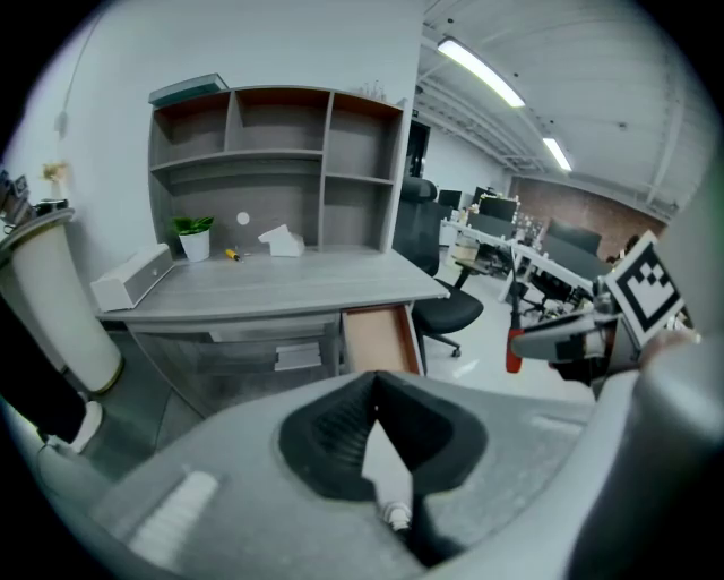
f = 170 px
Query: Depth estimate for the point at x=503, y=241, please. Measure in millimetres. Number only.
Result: 1736
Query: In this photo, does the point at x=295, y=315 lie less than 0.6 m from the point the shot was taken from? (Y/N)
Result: Y
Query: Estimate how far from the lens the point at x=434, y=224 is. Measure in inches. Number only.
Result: 44.0
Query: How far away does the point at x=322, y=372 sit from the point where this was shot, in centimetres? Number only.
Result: 91.9
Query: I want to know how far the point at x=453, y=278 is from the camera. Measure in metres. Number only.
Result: 2.367
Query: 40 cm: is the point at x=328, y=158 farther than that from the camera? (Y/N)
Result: Y
